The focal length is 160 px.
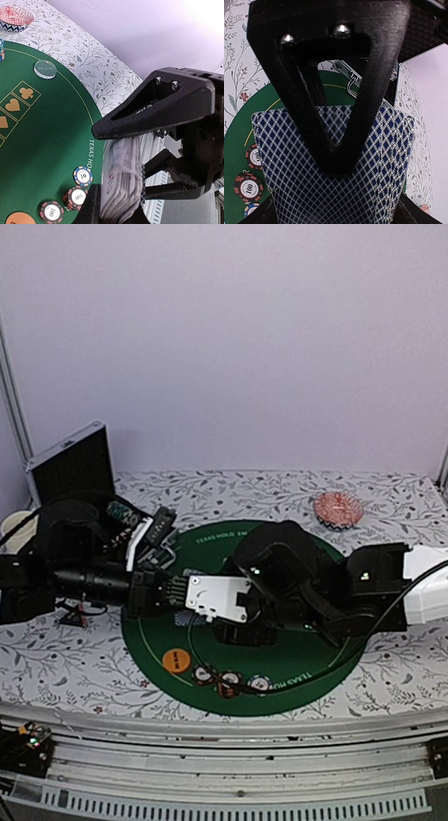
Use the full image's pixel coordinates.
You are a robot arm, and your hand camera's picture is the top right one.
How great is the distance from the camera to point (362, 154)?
0.231ft

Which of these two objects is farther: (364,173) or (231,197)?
(231,197)

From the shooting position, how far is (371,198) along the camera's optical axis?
0.070 meters

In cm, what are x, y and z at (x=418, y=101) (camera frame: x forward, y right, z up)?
(61.3, 35.2, 4.4)

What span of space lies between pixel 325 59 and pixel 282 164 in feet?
0.202

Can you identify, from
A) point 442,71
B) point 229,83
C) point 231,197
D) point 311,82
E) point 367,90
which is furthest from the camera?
point 442,71

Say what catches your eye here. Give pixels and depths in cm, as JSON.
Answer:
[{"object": "deck", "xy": [301, 187], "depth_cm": 7.6}]

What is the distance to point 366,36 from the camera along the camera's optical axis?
5.1cm

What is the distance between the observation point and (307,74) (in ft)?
0.271

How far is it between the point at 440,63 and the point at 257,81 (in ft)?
2.104

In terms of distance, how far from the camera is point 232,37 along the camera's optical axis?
0.786 feet

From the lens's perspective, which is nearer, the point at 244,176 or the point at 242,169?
the point at 244,176

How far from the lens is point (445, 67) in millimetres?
515

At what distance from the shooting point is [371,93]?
58 millimetres

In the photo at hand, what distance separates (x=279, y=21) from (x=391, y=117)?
6.1 cm

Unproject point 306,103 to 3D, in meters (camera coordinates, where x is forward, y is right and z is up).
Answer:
(0.066, -0.012, 0.004)

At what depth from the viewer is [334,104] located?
0.340 meters

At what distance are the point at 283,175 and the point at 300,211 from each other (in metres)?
0.025
